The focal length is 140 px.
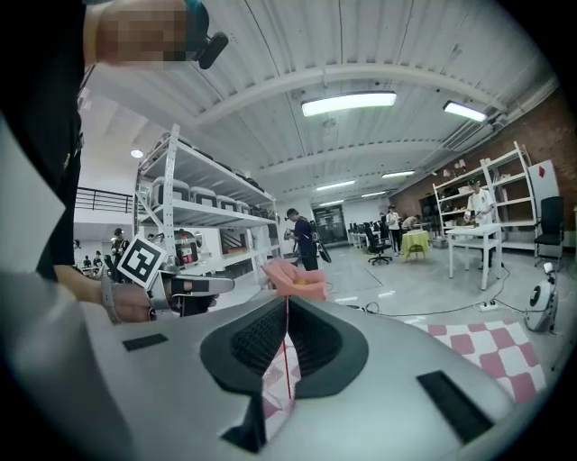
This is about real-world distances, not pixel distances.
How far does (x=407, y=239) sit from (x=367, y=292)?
1722mm

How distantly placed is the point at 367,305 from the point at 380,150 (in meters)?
3.30

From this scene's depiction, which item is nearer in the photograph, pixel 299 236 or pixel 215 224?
pixel 215 224

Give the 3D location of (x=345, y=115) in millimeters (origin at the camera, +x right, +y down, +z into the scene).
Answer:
(980, -1907, 1777)

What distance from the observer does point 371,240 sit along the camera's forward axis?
3331mm

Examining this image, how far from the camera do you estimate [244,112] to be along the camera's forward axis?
153.5cm

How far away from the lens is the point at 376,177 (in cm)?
433.8

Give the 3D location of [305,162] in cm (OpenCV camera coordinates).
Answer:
(43.5, -161.9, 307.5)

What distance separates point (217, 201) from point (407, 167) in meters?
6.03

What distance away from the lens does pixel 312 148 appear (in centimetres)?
272.5

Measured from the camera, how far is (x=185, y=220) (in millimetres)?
1091

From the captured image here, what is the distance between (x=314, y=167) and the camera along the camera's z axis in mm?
3588

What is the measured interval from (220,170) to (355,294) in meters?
2.60

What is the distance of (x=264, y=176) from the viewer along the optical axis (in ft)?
11.61

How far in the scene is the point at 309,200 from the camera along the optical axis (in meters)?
5.30

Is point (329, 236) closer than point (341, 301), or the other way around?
point (341, 301)

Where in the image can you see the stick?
(286, 360)

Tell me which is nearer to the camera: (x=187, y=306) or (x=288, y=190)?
(x=187, y=306)
